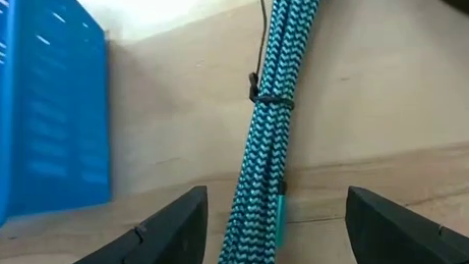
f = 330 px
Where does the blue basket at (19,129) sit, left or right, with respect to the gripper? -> Left
